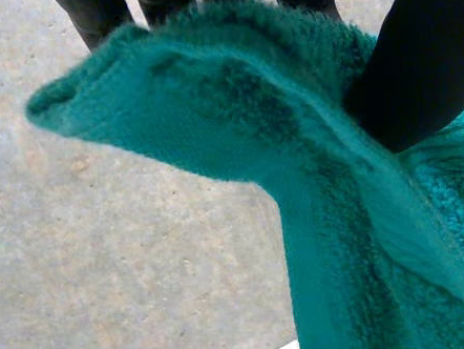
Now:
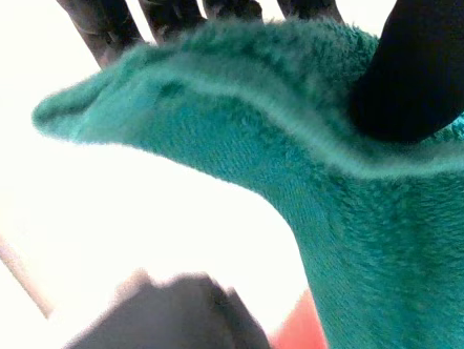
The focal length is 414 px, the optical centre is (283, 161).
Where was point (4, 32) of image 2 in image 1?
out of view
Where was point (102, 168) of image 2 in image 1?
out of view
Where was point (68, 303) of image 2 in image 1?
out of view
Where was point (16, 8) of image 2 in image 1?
out of view
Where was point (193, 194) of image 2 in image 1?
out of view
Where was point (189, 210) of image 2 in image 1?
out of view
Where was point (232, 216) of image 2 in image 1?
out of view
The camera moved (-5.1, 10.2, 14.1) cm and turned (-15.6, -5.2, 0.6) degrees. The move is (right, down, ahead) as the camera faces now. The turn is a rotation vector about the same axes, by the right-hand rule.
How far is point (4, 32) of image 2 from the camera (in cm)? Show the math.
Match in image 1: out of view, so can't triangulate
Depth ≈ 48.0 cm
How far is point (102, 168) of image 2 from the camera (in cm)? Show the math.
Match in image 1: out of view, so can't triangulate
Depth ≈ 54.6 cm
